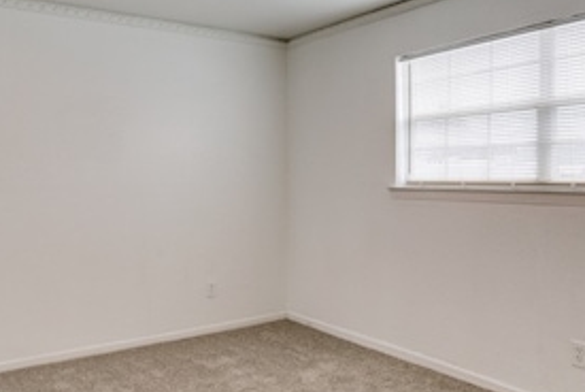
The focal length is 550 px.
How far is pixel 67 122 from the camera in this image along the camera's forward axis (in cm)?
343

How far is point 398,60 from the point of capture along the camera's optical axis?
150 inches

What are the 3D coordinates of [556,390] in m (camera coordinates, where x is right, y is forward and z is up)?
(1.30, 3.08, -0.98)

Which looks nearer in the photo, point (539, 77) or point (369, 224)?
point (539, 77)

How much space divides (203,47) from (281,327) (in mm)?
2280

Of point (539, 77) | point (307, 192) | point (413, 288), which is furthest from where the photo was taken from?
point (307, 192)

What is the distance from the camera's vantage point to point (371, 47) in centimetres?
396

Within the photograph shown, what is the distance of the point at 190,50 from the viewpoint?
159 inches

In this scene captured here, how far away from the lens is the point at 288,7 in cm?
370

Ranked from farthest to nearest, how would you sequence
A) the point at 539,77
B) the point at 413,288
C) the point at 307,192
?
the point at 307,192
the point at 413,288
the point at 539,77

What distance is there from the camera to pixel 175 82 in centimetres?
397

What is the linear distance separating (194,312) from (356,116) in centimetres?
190

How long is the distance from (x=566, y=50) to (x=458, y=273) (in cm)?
136

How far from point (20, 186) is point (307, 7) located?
2236mm

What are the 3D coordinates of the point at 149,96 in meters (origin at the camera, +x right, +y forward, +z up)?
(-1.06, 3.82, 0.72)

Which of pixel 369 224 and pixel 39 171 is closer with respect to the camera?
pixel 39 171

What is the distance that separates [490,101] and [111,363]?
2.84 meters

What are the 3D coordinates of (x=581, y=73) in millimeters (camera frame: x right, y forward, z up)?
(1413, 2992, 626)

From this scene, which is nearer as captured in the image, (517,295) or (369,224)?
(517,295)

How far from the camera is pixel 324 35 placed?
14.1ft

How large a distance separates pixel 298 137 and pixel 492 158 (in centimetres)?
162

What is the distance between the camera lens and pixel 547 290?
3.09 m

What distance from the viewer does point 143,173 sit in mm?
3813
